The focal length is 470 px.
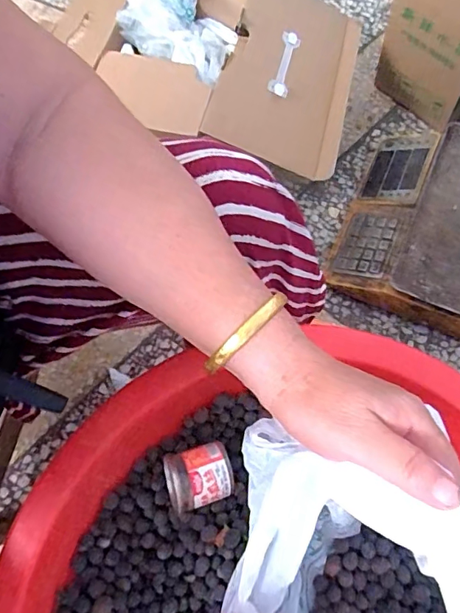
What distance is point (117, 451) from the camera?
0.46 meters

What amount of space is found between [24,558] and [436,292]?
0.57 meters

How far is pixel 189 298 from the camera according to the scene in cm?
26.6

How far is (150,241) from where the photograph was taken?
10.56 inches

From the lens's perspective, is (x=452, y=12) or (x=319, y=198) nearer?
(x=452, y=12)

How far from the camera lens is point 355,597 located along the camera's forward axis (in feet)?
1.40

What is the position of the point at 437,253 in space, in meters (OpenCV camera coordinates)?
(0.323, -0.082, 0.688)

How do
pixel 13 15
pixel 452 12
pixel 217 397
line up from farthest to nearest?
pixel 452 12
pixel 217 397
pixel 13 15

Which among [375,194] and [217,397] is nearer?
[217,397]

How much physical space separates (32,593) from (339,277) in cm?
55.1

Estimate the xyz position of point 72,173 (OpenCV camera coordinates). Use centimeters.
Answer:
(-8.3, -7.4, 27.2)

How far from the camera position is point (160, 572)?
1.577 feet

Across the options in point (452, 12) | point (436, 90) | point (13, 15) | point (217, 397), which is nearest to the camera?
point (13, 15)

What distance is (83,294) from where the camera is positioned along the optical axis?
386mm

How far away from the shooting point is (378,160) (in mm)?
856

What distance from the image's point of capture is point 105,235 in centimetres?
27.5

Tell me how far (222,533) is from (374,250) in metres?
0.48

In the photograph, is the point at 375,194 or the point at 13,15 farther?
the point at 375,194

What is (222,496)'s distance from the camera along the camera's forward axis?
463 mm

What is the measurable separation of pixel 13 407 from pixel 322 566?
32.8cm

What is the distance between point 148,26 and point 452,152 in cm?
53.2

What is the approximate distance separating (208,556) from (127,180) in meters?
0.37

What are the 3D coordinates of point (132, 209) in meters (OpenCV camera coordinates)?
(-0.051, -0.054, 0.272)
